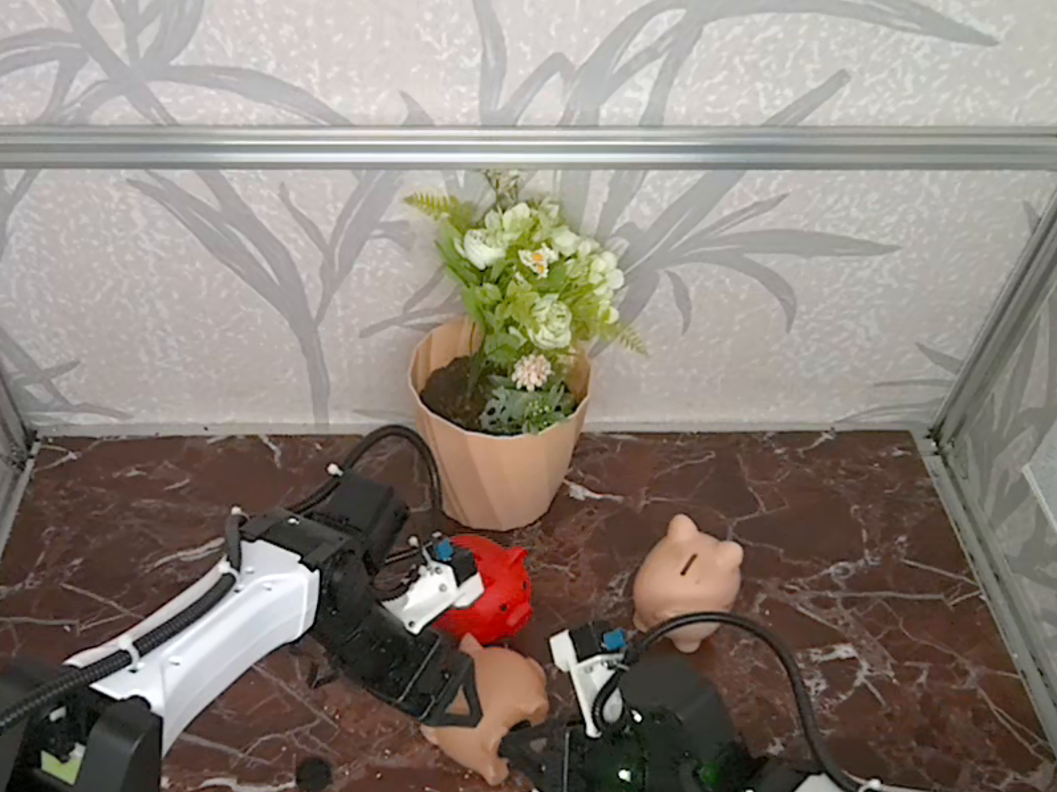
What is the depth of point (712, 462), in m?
1.21
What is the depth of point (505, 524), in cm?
111.7
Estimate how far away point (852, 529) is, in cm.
114.3
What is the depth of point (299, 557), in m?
0.65
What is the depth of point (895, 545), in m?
1.12
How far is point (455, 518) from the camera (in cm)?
112.4
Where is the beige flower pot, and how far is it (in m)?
(503, 435), 0.980 m
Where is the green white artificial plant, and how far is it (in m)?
(535, 320), 0.940 m
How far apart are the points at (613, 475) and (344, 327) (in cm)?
37.0
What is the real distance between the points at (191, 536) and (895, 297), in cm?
85.9
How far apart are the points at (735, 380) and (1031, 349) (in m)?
0.32
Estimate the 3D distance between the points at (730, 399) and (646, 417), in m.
0.11
